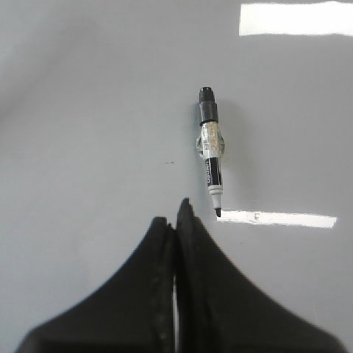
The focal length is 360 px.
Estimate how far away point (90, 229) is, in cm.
37.4
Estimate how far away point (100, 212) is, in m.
0.378
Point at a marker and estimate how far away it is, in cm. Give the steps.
Position in the image: (208, 150)
Edges: (210, 87), (210, 195)
Span in pixels = 195 - 87 = 108 px
Actual span ≈ 11.5 cm
Depth = focal length * actual span / span in pixels = 360 * 11.5 / 108 = 38.3 cm
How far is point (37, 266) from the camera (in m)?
0.368
